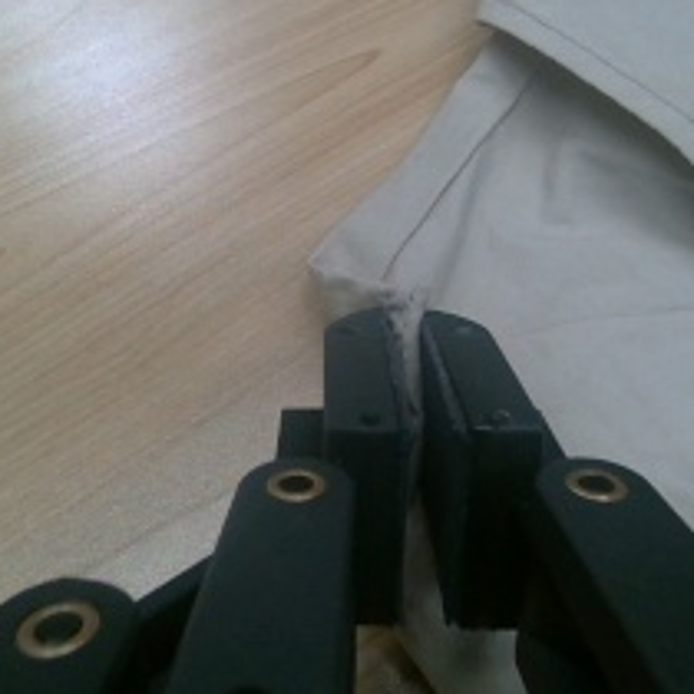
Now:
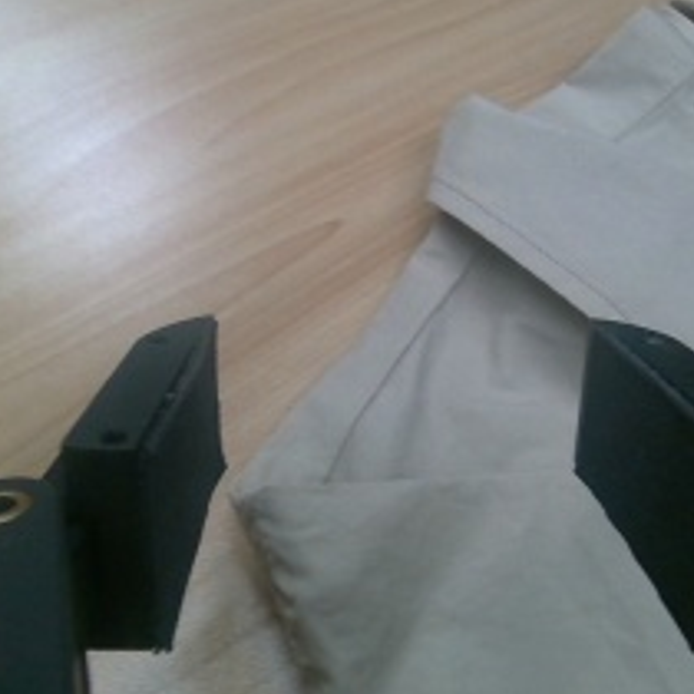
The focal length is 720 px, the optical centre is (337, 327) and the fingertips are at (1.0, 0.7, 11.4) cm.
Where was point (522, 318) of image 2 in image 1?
[582, 145]
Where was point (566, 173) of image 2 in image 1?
out of view
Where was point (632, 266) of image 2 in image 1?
out of view
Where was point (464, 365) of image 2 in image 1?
[513, 198]
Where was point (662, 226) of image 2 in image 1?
out of view
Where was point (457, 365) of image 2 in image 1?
[506, 198]
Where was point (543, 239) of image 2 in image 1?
[612, 51]
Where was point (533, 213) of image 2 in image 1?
[601, 23]
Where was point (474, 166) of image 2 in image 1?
out of view
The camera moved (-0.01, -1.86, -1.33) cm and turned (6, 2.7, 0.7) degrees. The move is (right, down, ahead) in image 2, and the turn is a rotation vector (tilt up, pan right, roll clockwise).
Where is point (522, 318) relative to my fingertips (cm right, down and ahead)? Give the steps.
Same point in image 1: (582, 145)
Lens distortion: small
Corrected for the turn = (582, 145) rotated by (-6, -2.7, -0.7) degrees = (538, 223)
Disparity in y = 223 - 318 = -95 px
Pixels from centre = 223 - 327 = -104 px
Depth = (focal length * move down - pixels from centre * move ahead) / disparity = (720 * (-1.86) - (-104) * (-1.33)) / (-95) = (-1339.2 - 138.32) / (-95) = -1477.52 / (-95) = 15.6 cm
Right of the camera = (x - centre x) * depth / focal length = (522 - 337) * 15.6 / 720 = 4.0 cm
Down from the camera = (y - centre y) * depth / focal length = (318 - 327) * 15.6 / 720 = -0.2 cm
From the fingertips = (right, down, depth) - fingertips = (4.0, -0.2, 15.6) - (1.0, 0.7, 11.4) = (3.0, -0.9, 4.2) cm
Between the fingers? no
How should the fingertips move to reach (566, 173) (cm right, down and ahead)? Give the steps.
Same point in image 1: out of view, so can't triangulate
Depth by eye: about 16.0 cm
Right of the camera = (x - centre x) * depth / focal length = (566 - 337) * 16.0 / 720 = 5.1 cm
Down from the camera = (y - centre y) * depth / focal length = (173 - 327) * 16.0 / 720 = -3.4 cm
From the fingertips = (right, down, depth) - fingertips = (5.1, -3.4, 16.0) - (1.0, 0.7, 11.4) = (4.1, -4.1, 4.6) cm
Between the fingers? no
